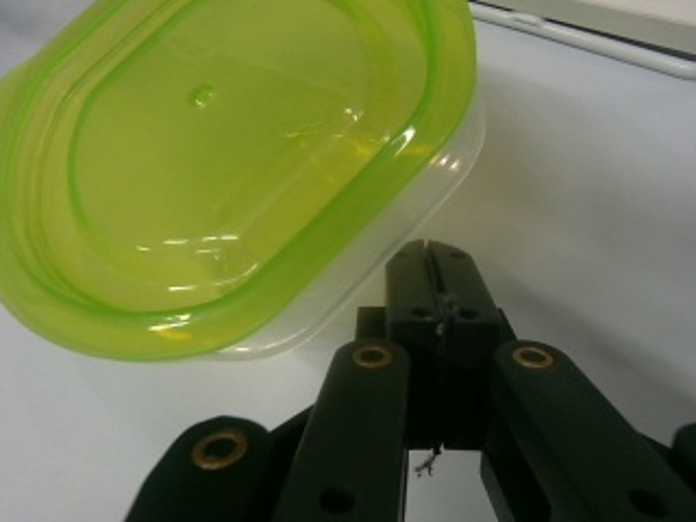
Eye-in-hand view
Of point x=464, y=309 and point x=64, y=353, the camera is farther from point x=64, y=353.
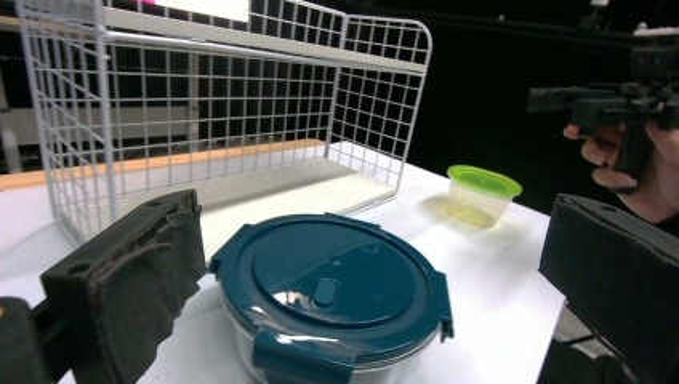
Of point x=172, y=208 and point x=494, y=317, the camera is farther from point x=494, y=317.
